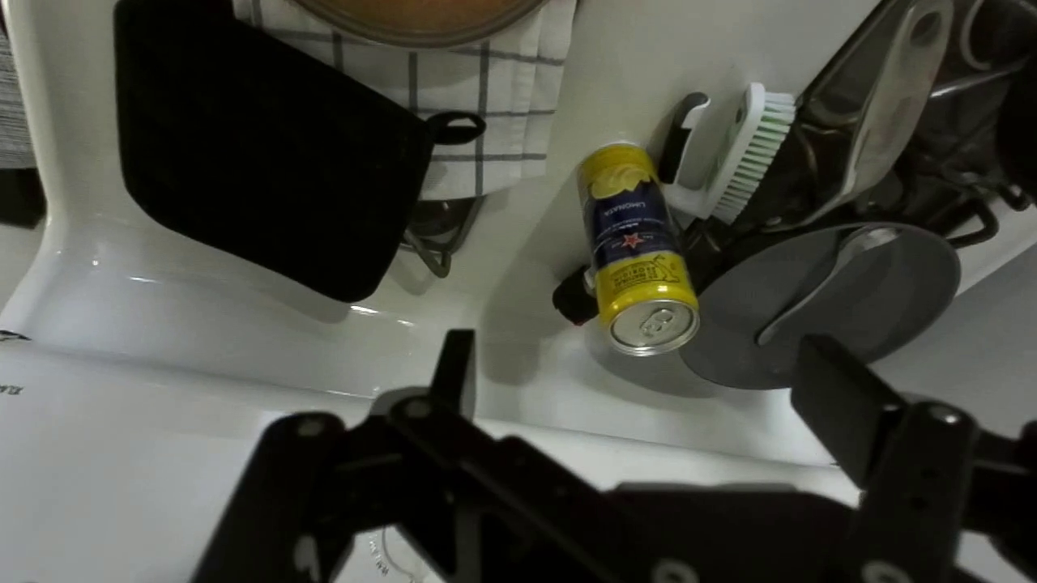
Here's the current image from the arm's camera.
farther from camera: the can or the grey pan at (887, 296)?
The grey pan
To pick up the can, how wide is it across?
5.3 centimetres
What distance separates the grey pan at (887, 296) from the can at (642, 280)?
27.3 centimetres
